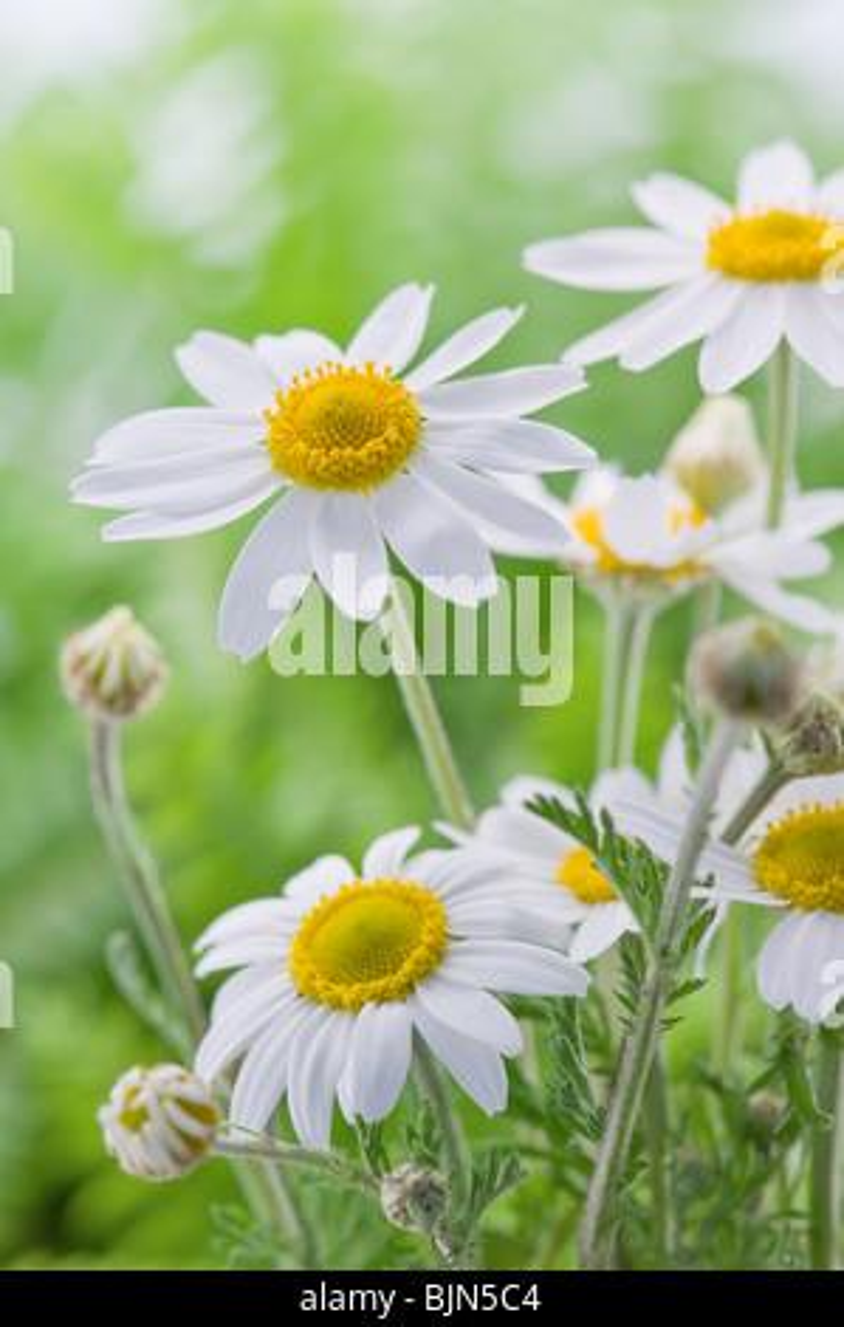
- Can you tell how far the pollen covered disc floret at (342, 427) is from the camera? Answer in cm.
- 18.7 cm
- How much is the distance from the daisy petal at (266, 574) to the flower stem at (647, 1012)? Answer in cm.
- 4.2 cm
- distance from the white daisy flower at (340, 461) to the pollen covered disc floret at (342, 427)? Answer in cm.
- 0.3 cm
